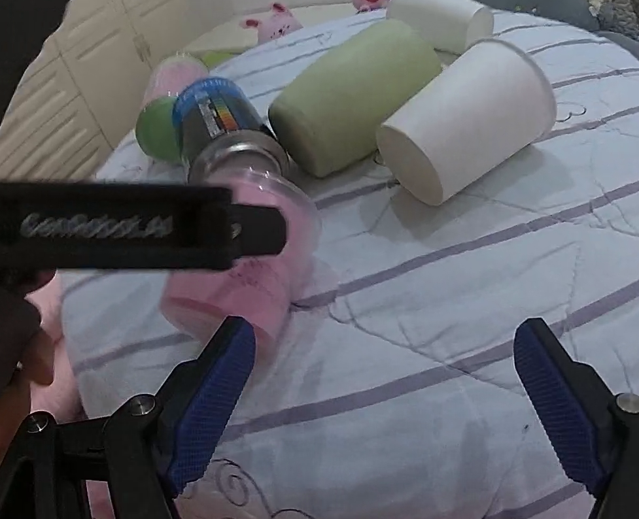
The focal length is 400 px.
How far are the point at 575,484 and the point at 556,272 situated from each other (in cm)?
9.6

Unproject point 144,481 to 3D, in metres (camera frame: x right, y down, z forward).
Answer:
(-0.034, 0.041, 0.062)

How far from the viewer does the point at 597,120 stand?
21.6 cm

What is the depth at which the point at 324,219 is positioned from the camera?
232 millimetres

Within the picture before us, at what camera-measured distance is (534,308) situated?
154 mm

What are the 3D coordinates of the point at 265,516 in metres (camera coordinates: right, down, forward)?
(-0.026, 0.107, 0.143)

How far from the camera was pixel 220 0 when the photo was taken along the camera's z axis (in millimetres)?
1674

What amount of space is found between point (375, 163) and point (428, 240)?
76mm

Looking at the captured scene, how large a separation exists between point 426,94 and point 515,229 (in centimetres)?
8.4

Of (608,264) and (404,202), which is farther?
(404,202)

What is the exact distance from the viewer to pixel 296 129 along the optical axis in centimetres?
22.6

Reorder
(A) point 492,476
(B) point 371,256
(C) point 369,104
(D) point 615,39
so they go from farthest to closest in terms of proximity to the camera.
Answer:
(D) point 615,39, (C) point 369,104, (B) point 371,256, (A) point 492,476

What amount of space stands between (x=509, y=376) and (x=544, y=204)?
0.100 m

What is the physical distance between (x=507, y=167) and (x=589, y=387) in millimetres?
169

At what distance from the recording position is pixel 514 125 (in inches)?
7.17

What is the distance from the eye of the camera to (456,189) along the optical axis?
0.637 feet

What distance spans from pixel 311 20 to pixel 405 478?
1.504 metres

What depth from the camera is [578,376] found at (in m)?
0.079

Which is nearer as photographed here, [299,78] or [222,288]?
[222,288]

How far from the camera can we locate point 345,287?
0.196 m

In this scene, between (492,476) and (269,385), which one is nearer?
(492,476)

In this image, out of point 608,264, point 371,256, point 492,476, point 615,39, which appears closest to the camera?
point 492,476

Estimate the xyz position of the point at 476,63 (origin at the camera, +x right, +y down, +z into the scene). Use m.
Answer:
(0.082, -0.104, 0.185)
